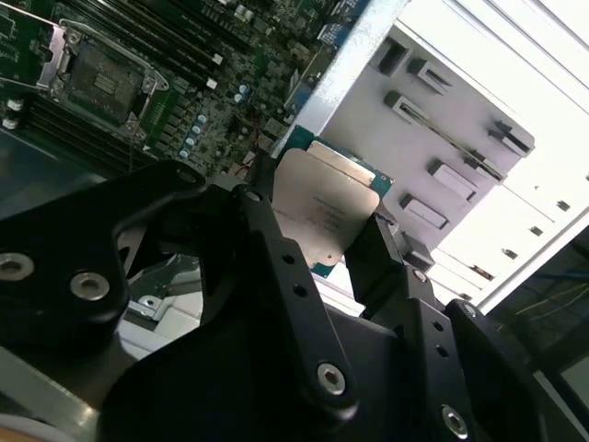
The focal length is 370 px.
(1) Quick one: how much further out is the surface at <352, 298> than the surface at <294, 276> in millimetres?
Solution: 401 mm farther.
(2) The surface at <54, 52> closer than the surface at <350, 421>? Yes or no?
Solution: no
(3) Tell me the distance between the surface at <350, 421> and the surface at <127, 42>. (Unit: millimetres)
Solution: 360 mm or so.
